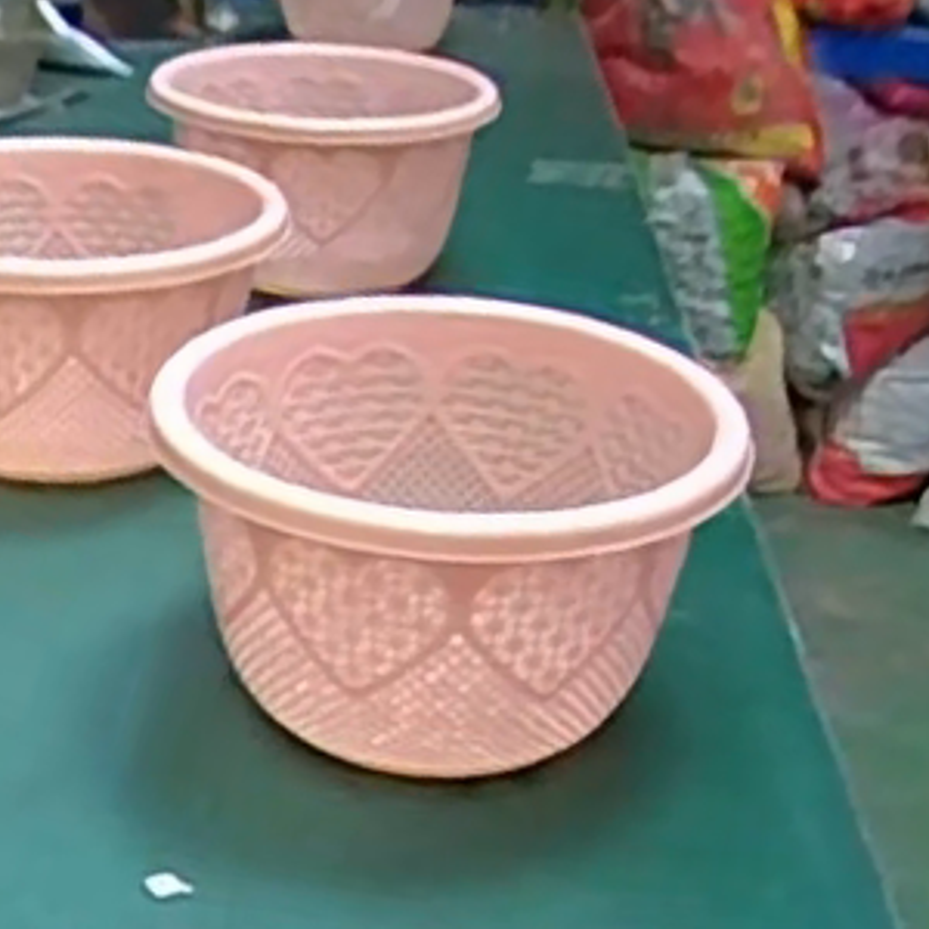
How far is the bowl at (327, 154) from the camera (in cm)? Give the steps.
Opposite edges: (148, 101), (501, 101)
True span ≈ 15.8 cm
Span in the image = 501 − 148 = 353 px
Focal length ≈ 1760 px
Depth = focal length × true span / span in the image = 1760 × 15.8 / 353 = 78.8 cm
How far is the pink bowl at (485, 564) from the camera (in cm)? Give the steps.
Opposite edges: (152, 439), (752, 439)
True span ≈ 15.8 cm
Span in the image = 752 − 152 = 600 px
Depth = focal length × true span / span in the image = 1760 × 15.8 / 600 = 46.3 cm
